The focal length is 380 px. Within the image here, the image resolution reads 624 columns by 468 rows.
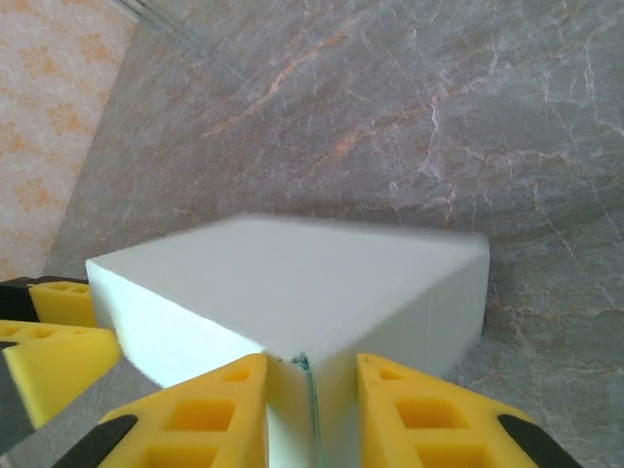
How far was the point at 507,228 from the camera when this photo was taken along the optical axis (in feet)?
0.547

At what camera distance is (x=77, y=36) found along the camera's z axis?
66.7cm

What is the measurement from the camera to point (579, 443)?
13.0cm

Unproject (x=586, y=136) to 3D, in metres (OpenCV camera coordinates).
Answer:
(0.113, -0.040, 0.157)

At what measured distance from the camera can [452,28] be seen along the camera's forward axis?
21.9 centimetres

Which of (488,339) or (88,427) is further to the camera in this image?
(88,427)

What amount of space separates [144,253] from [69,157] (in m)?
0.616

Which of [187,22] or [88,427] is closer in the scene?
[88,427]

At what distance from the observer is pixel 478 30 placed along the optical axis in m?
0.208

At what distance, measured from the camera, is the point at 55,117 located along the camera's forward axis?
648mm

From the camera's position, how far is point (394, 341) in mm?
105

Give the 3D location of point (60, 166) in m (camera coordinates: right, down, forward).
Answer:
(-0.443, -0.112, 0.656)

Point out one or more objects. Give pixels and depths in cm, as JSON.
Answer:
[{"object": "paper box", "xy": [292, 283], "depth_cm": 12.6}, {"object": "grey veined bench", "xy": [440, 118], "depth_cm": 20.6}, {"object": "patterned wall", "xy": [50, 68], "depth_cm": 64.0}]

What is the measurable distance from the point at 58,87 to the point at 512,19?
2.367 feet

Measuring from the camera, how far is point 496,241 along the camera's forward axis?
0.168 m

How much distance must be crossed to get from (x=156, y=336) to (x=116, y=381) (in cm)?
25.5

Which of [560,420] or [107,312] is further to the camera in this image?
[107,312]

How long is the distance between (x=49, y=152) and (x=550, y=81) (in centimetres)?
73.6
